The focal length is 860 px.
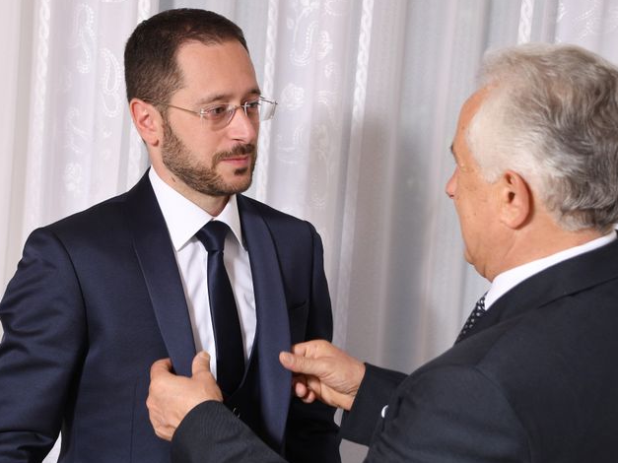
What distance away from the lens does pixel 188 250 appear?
1588mm

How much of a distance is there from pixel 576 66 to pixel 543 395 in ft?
1.45

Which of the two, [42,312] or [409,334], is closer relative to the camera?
[42,312]

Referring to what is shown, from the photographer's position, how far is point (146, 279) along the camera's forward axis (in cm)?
149

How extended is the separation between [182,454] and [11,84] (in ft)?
3.40

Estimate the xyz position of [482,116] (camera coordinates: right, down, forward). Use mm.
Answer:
(243, -161, 1200)

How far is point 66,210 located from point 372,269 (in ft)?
2.50

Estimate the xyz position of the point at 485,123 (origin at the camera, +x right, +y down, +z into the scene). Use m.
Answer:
(0.25, -0.15, 1.19)

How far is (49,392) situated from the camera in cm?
142

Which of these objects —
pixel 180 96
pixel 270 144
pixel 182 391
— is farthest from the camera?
pixel 270 144

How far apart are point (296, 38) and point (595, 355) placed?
1209mm

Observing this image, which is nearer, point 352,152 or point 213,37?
point 213,37

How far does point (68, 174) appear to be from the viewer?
198cm

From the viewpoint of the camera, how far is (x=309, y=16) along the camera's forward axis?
6.68 ft

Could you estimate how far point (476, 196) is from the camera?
123 centimetres

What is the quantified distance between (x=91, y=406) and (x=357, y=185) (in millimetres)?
938

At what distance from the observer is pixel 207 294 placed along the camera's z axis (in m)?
1.58

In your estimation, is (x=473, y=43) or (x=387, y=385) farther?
(x=473, y=43)

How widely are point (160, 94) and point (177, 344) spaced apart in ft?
1.54

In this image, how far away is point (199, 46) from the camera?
1.57 metres

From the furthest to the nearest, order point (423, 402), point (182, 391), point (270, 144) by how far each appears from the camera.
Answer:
point (270, 144) → point (182, 391) → point (423, 402)

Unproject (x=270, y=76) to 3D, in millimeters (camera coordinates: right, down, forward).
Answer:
(-92, -373, 2054)

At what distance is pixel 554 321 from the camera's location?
1087 millimetres
